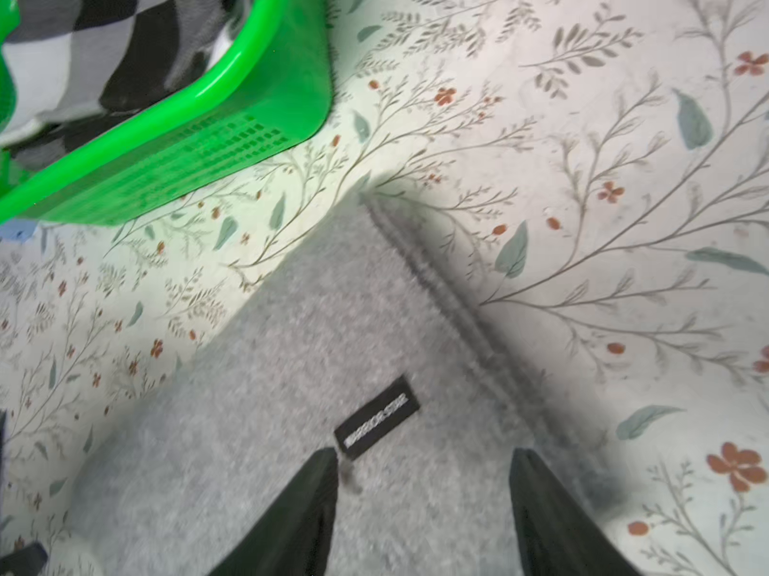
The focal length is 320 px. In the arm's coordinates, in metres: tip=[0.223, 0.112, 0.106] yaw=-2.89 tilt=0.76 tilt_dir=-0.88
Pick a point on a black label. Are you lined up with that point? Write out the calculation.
Black label: pixel (394, 404)
Where the gripper would land if lowered straight down: (478, 428)
Error right in the picture ≈ -0.041 m
Error up in the picture ≈ 0.008 m
Picture right, in the arm's axes = (cos(yaw), sin(yaw)) = (cos(-2.89), sin(-2.89)) = (-0.969, -0.249)
Picture up, in the arm's axes = (-sin(yaw), cos(yaw)) = (0.249, -0.969)
Move = error right × picture right + error up × picture up = -0.041 × (-0.969, -0.249) + 0.008 × (0.249, -0.969) = (0.042, 0.002) m
Target = tip + move = (0.223, 0.112) + (0.042, 0.002) = (0.265, 0.114) m
Length of the move = √(0.042² + 0.002²) = 0.042 m
Lined up (within 0.02 m)? 0.042 ≥ 0.02, so no
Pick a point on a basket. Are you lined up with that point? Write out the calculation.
Basket: pixel (256, 104)
Where the gripper would land if lowered straight down: (478, 428)
Error right in the picture ≈ -0.139 m
Error up in the picture ≈ 0.180 m
Picture right, in the arm's axes = (cos(yaw), sin(yaw)) = (cos(-2.89), sin(-2.89)) = (-0.969, -0.249)
Picture up, in the arm's axes = (-sin(yaw), cos(yaw)) = (0.249, -0.969)
Move = error right × picture right + error up × picture up = -0.139 × (-0.969, -0.249) + 0.180 × (0.249, -0.969) = (0.180, -0.140) m
Target = tip + move = (0.223, 0.112) + (0.180, -0.140) = (0.403, -0.028) m
Length of the move = √(0.180² + (-0.140)²) = 0.228 m
Lined up (within 0.02 m)? 0.228 ≥ 0.02, so no
